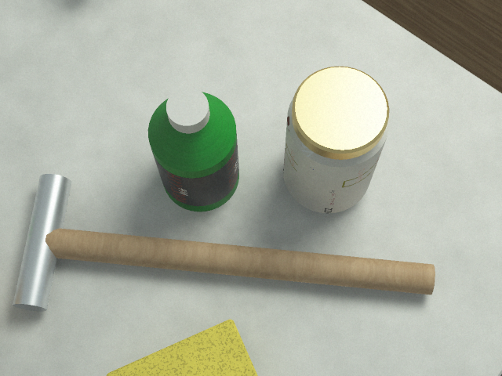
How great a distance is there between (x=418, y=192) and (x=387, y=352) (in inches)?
5.52

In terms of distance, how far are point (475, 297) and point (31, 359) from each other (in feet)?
1.185

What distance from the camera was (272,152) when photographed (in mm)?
685

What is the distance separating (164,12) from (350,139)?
27.5cm

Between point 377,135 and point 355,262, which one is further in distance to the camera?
point 355,262

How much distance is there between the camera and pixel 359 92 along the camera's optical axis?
0.559 metres

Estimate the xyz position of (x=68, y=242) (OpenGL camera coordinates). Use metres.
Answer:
(-0.147, -0.044, -0.632)

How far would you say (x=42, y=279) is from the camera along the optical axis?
624mm

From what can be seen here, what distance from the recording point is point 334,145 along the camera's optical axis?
0.545 m

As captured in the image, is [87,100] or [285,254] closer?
[285,254]

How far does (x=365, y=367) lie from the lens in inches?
24.43

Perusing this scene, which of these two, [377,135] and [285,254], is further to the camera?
[285,254]

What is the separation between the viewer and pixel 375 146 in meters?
0.562

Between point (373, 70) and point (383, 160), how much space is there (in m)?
0.088

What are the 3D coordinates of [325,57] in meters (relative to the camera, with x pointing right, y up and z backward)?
(0.068, 0.119, -0.717)

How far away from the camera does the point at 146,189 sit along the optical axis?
67.4 cm

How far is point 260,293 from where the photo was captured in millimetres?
642
